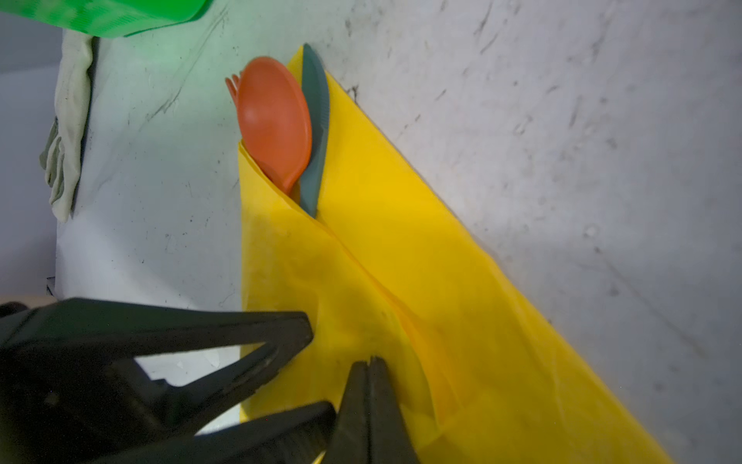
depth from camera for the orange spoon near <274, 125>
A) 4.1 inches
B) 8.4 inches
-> A
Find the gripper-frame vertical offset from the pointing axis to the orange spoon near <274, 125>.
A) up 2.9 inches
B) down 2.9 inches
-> A
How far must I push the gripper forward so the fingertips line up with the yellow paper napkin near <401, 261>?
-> 0.5 inches
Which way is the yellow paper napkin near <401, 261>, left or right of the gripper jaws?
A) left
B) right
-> B
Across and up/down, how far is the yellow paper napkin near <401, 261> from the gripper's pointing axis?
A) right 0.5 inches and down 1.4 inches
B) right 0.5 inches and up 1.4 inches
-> B
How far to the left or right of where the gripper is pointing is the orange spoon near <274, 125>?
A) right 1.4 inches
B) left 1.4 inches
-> B
